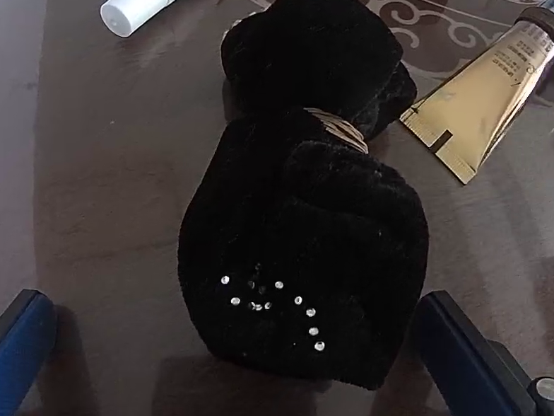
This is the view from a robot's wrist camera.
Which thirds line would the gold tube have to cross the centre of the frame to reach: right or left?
left

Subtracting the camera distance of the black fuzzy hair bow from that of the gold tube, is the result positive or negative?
positive

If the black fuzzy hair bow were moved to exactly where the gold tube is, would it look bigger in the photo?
no

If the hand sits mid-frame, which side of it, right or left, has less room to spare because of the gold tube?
right

